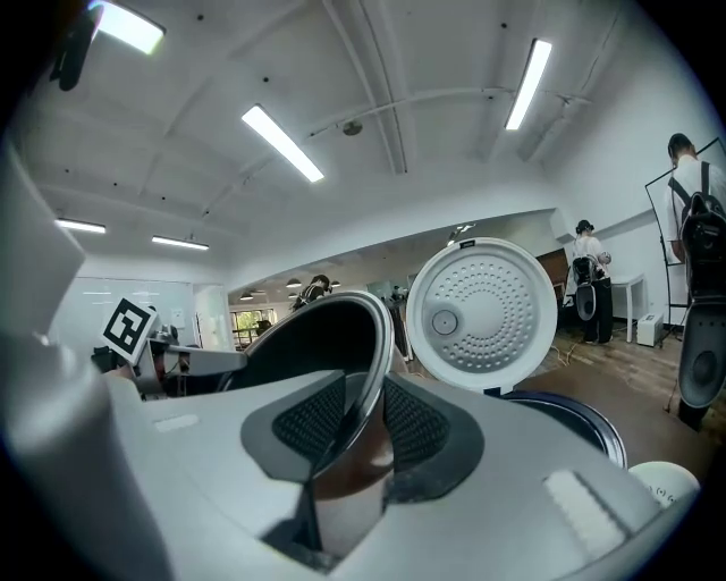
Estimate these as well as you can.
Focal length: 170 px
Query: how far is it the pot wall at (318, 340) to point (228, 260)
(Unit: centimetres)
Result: 591.6cm
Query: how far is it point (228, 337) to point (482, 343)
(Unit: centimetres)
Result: 598.0cm
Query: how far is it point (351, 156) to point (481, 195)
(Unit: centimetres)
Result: 228.3cm
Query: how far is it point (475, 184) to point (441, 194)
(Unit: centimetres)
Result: 65.1cm
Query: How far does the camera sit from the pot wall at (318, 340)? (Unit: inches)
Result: 7.5in
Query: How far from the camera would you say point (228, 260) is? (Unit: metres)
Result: 4.319m
